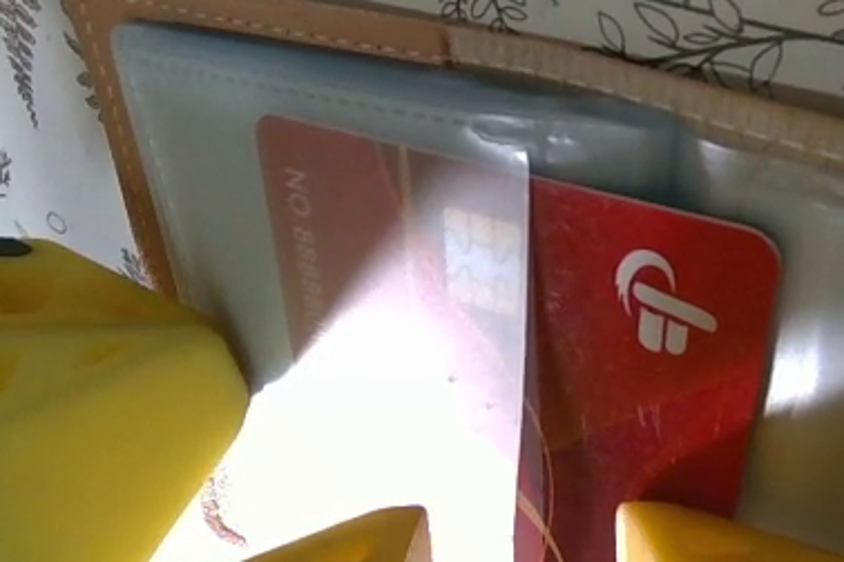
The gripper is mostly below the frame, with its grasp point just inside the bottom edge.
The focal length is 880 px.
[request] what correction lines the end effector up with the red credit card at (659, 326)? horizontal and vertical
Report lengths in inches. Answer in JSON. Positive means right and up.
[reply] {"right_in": 0.5, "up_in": 1.1}
